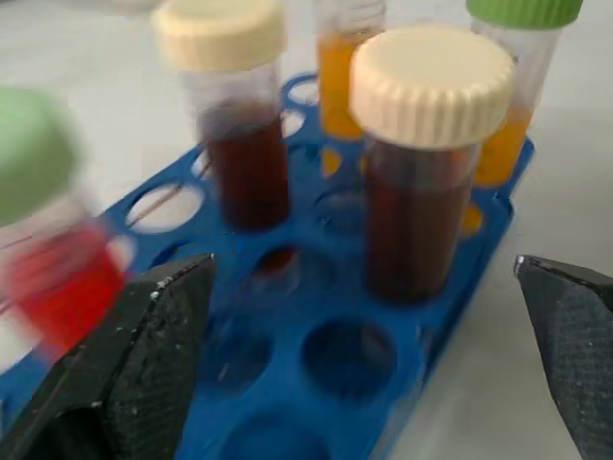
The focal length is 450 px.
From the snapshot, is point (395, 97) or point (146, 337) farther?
point (395, 97)

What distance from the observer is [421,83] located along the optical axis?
0.095m

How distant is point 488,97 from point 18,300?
0.117 metres

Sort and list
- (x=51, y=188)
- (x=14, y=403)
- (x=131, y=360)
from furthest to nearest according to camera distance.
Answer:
1. (x=14, y=403)
2. (x=51, y=188)
3. (x=131, y=360)

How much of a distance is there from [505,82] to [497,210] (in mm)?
91

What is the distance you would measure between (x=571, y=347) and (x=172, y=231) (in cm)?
14.1

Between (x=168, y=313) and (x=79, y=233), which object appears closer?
(x=168, y=313)

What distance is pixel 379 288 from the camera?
5.49 inches

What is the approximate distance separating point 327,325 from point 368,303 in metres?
0.015

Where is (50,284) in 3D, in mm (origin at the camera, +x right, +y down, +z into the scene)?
(-61, 13, 109)

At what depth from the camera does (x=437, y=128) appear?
0.095 metres

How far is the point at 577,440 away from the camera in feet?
0.247

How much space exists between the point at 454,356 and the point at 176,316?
5.08 inches

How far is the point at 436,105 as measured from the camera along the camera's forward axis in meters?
0.093

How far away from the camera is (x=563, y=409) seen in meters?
0.080

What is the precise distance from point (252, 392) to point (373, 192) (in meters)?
0.062

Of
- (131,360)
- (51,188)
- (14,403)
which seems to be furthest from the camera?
(14,403)

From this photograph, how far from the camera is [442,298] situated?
141 mm

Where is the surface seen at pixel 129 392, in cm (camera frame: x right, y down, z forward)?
(-2.4, 2.2, 6.2)

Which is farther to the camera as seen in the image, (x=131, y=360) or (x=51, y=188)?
(x=51, y=188)

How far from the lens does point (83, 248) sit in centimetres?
11.3

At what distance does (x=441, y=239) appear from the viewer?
0.399 ft

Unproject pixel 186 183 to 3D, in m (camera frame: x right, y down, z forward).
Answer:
(-0.051, -0.020, 0.195)
